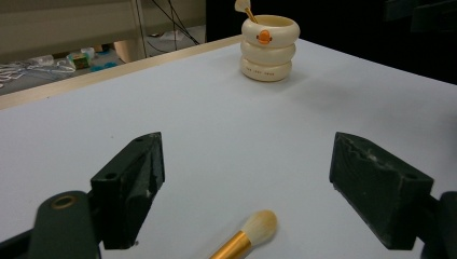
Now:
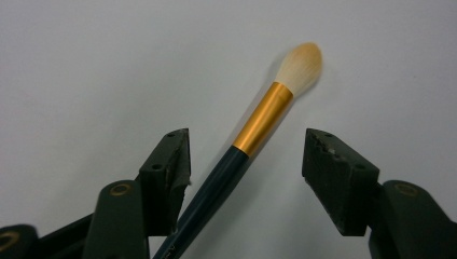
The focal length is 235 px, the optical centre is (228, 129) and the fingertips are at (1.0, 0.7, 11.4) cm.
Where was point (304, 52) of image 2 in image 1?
[263, 215]
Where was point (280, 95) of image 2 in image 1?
[242, 241]
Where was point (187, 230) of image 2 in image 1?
out of view
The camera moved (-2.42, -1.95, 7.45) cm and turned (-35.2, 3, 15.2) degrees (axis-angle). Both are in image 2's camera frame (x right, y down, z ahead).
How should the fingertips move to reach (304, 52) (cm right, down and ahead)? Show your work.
In image 1: (263, 215)
Lens distortion: small
Without the rotation = (263, 215) rotated by (35.2, -3, -15.2) degrees = (251, 57)
Disparity in x = 251 - 304 = -53 px
Pixels from centre = 251 - 228 = 23 px
Depth = (focal length × move right - pixels from centre × move ahead) / disparity = (235 × (-2.42) - 23 × 7.45) / (-53) = (-568.7 - 171.35) / (-53) = -740.05 / (-53) = 14.0 cm
Right of the camera = (x - centre x) × depth / focal length = (304 - 228) × 14.0 / 235 = 4.5 cm
Down from the camera = (y - centre y) × depth / focal length = (52 - 129) × 14.0 / 235 = -4.6 cm
From the fingertips = (right, down, depth) - fingertips = (4.5, -4.6, 14.0) - (1.0, 0.7, 11.4) = (3.5, -5.3, 2.6) cm
Would the fingertips close on that exact spot? no
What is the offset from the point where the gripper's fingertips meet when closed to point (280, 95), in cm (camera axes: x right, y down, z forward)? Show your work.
In image 1: (242, 241)
Lens distortion: small
Without the rotation = (242, 241) rotated by (35.2, -3, -15.2) degrees = (237, 85)
Disparity in x = 237 - 280 = -43 px
Pixels from centre = 237 - 228 = 9 px
Depth = (focal length × move right - pixels from centre × move ahead) / disparity = (235 × (-2.42) - 9 × 7.45) / (-43) = (-568.7 - 67.05) / (-43) = -635.75 / (-43) = 14.8 cm
Right of the camera = (x - centre x) × depth / focal length = (280 - 228) × 14.8 / 235 = 3.3 cm
Down from the camera = (y - centre y) × depth / focal length = (95 - 129) × 14.8 / 235 = -2.1 cm
From the fingertips = (right, down, depth) - fingertips = (3.3, -2.1, 14.8) - (1.0, 0.7, 11.4) = (2.3, -2.8, 3.4) cm
Would the fingertips close on that exact spot? no
